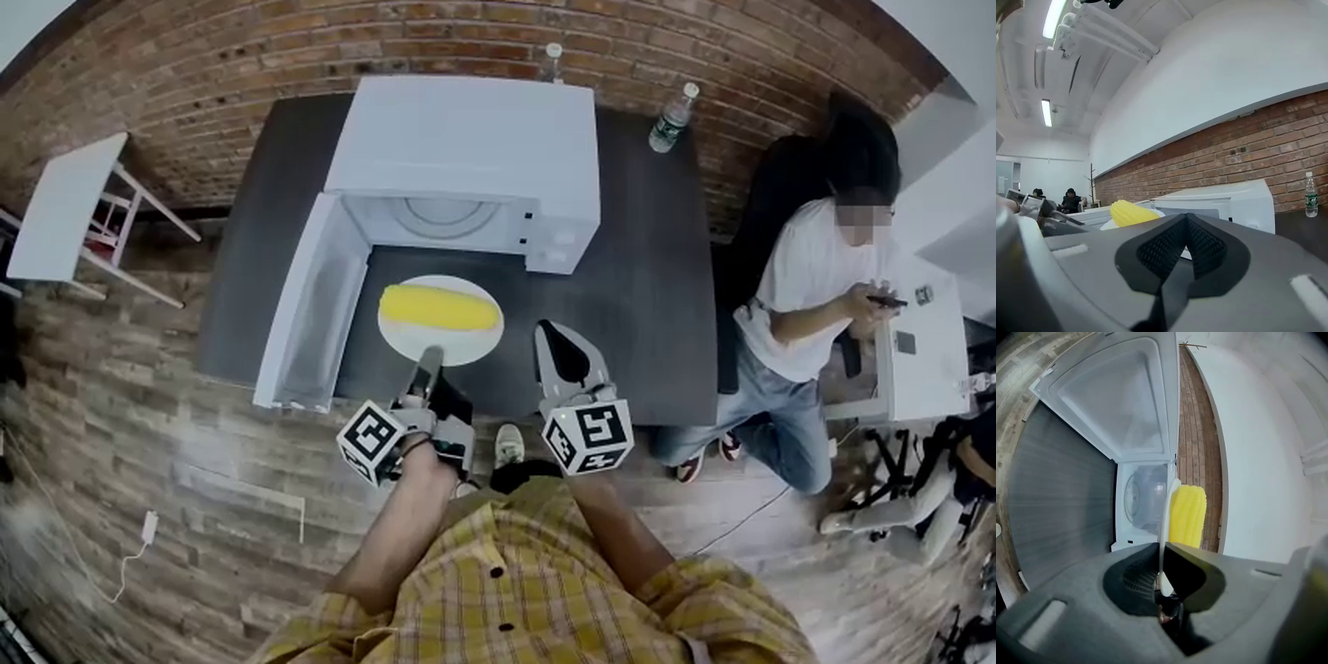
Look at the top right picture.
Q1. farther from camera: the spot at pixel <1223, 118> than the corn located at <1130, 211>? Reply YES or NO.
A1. YES

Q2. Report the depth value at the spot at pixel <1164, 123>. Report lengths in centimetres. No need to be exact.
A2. 95

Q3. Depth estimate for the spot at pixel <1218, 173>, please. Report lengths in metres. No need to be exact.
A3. 0.71

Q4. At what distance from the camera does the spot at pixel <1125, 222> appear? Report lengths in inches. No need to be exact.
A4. 8

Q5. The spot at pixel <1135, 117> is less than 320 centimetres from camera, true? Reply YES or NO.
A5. YES

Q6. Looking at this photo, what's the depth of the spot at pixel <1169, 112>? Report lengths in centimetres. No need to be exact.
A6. 90

